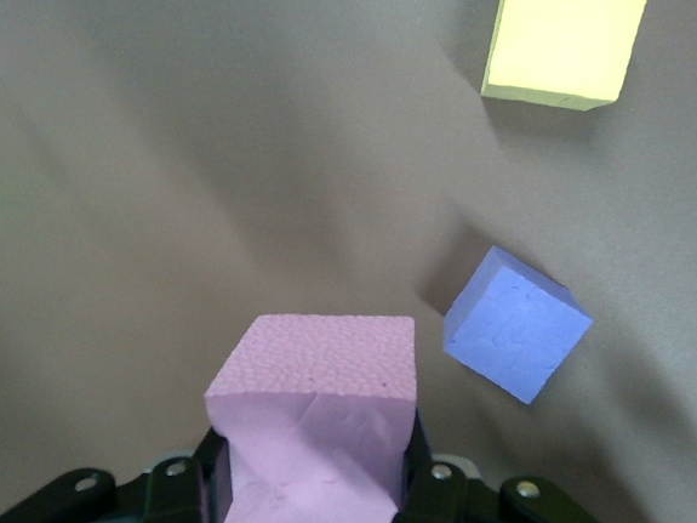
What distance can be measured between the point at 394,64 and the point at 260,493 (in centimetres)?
26.0

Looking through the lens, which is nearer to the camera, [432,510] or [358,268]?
[432,510]

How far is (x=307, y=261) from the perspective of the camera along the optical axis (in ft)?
1.125

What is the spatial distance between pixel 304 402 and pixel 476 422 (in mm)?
254

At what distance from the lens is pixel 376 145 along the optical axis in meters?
0.314

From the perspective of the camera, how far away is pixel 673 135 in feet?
0.903

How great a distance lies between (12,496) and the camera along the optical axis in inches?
18.51

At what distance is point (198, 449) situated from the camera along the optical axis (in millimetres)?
127

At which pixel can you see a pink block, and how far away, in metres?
[316,426], 0.128 metres

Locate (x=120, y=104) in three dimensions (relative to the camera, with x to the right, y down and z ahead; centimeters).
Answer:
(-16.9, -11.6, 34.8)

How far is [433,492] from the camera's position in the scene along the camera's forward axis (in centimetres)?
10.6

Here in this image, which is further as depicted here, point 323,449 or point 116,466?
point 116,466

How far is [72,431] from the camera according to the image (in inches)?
17.01

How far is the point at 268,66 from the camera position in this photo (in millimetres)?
317

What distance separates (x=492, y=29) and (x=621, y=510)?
342 mm

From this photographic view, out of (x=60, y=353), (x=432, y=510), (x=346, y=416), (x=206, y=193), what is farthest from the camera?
(x=60, y=353)

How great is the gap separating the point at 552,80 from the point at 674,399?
23.0cm

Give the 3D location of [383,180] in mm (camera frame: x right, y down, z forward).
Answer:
(24, -55, 318)
